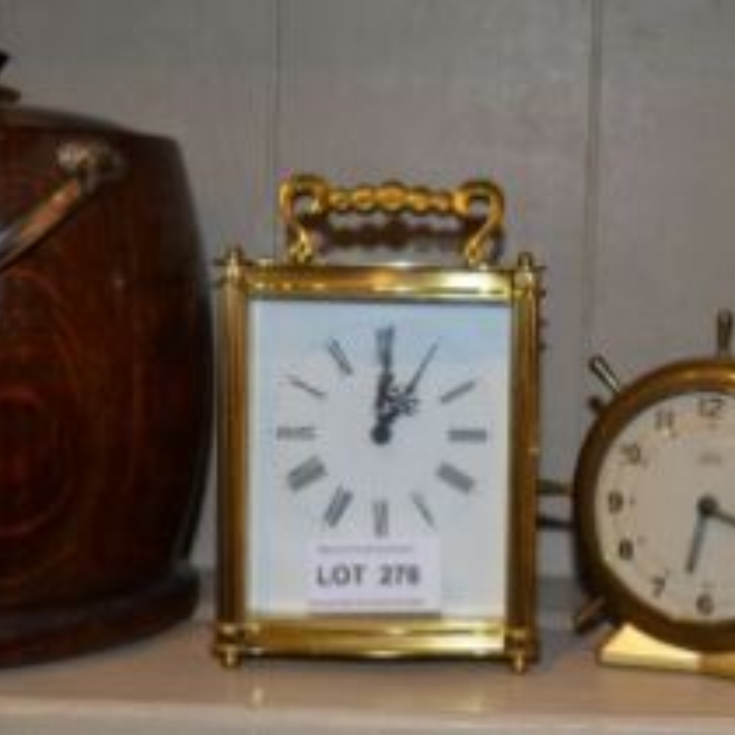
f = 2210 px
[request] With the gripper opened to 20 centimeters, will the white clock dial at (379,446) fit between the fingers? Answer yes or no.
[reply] Yes.
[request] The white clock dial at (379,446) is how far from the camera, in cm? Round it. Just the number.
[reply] 74
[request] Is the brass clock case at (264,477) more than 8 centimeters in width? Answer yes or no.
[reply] Yes.
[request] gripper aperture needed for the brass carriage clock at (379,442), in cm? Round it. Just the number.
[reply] 11
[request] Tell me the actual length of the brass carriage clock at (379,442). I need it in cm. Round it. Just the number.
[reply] 16
